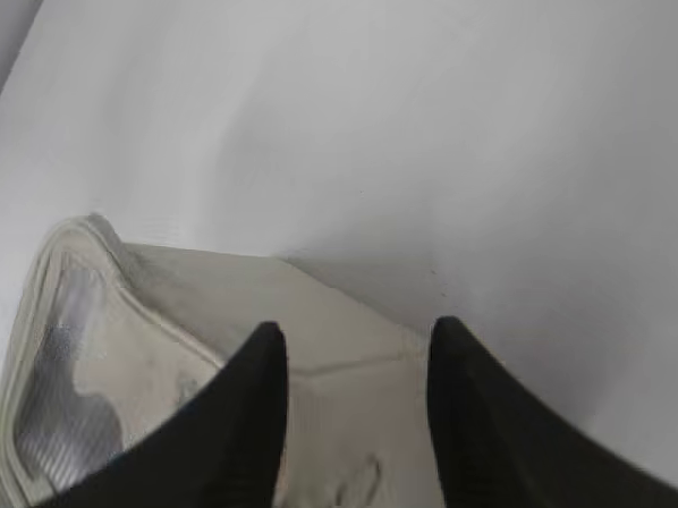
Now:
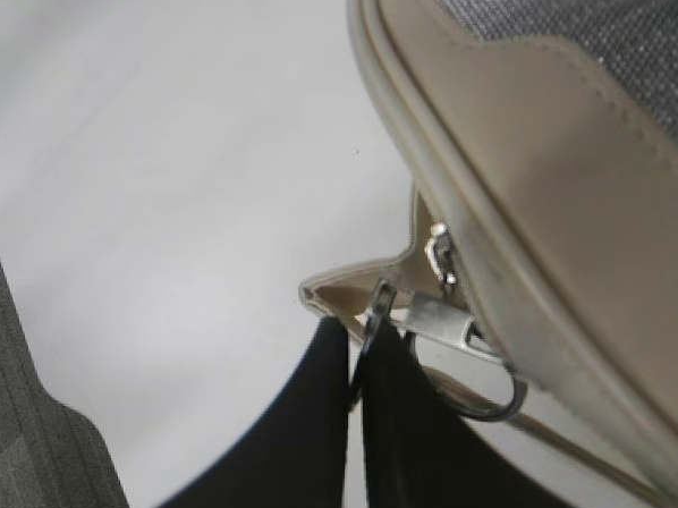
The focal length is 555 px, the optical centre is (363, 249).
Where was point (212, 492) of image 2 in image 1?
on the gripper
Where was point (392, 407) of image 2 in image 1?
on the gripper
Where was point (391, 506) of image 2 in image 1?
on the gripper
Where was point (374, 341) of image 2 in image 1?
on the gripper
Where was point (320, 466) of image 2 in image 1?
on the gripper
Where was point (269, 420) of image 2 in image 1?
on the gripper
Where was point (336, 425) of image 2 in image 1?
on the gripper
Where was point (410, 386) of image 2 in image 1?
on the gripper
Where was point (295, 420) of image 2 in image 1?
on the gripper
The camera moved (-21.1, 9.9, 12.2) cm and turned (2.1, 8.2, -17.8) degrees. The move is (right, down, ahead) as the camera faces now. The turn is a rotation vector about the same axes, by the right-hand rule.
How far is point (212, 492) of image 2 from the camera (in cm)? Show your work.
Match in image 1: it moves with the camera, so can't triangulate
Estimated depth ≈ 6.3 cm
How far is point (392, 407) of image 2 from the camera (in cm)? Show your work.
Match in image 1: it moves with the camera, so can't triangulate
Estimated depth ≈ 8.3 cm
